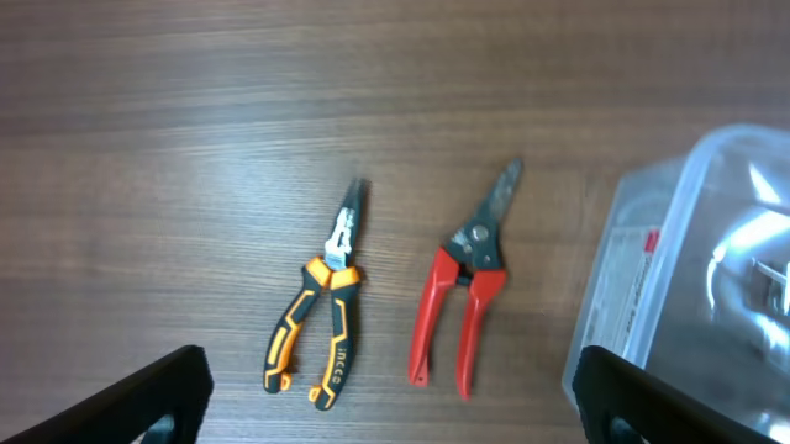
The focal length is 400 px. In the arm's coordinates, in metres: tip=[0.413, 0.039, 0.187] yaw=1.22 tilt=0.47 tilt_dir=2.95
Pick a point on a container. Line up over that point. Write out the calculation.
Container: at (686, 302)
Spot straight below the gripper: (416, 272)
Offset right in the picture ≈ 0.189 m
Offset up in the picture ≈ -0.018 m
Picture right, in the arm's axes = (cos(yaw), sin(yaw)) = (cos(1.22), sin(1.22)) = (0.344, 0.939)
Picture up, in the arm's axes = (-sin(yaw), cos(yaw)) = (-0.939, 0.344)
Move = offset right × picture right + offset up × picture up = 0.189 × (0.344, 0.939) + (-0.018) × (-0.939, 0.344) = (0.082, 0.171) m
Target = tip + move = (0.413, 0.039) + (0.082, 0.171) = (0.495, 0.210) m
Distance to move = √(0.082² + 0.171²) = 0.190 m
Lined up to begin with (within 0.02 m)? 0.190 ≥ 0.02, so no
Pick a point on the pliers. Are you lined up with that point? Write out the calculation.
Pliers: at (467, 260)
Spot straight below the gripper: (416, 272)
Offset right in the picture ≈ 0.035 m
Offset up in the picture ≈ 0.011 m
Picture right, in the arm's axes = (cos(yaw), sin(yaw)) = (cos(1.22), sin(1.22)) = (0.344, 0.939)
Picture up, in the arm's axes = (-sin(yaw), cos(yaw)) = (-0.939, 0.344)
Move = offset right × picture right + offset up × picture up = 0.035 × (0.344, 0.939) + 0.011 × (-0.939, 0.344) = (0.002, 0.037) m
Target = tip + move = (0.413, 0.039) + (0.002, 0.037) = (0.415, 0.076) m
Distance to move = √(0.002² + 0.037²) = 0.037 m
Lined up (within 0.02 m)? 0.037 ≥ 0.02, so no
